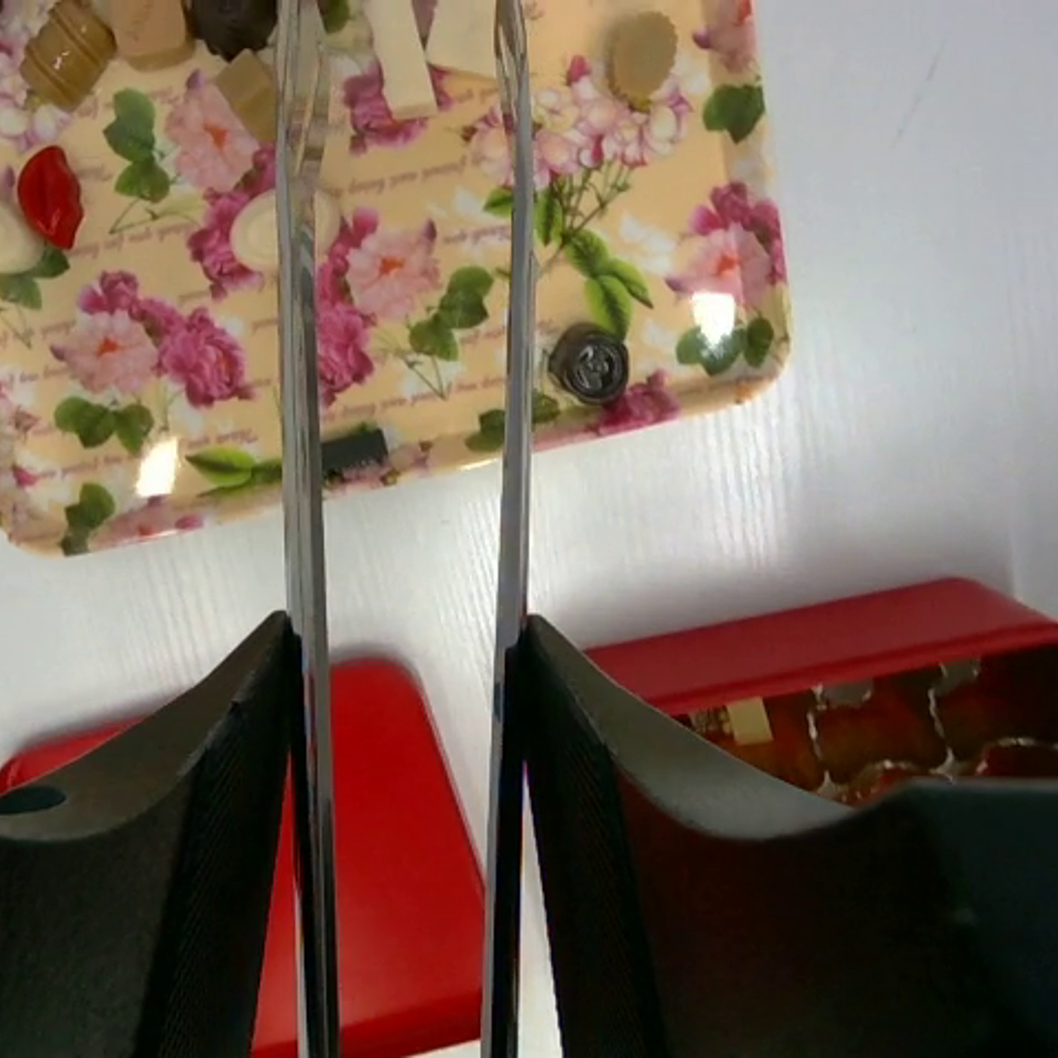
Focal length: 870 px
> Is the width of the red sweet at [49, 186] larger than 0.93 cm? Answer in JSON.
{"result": true}
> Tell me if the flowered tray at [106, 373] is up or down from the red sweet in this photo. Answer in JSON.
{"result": "down"}
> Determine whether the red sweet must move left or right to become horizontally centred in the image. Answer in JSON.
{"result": "right"}
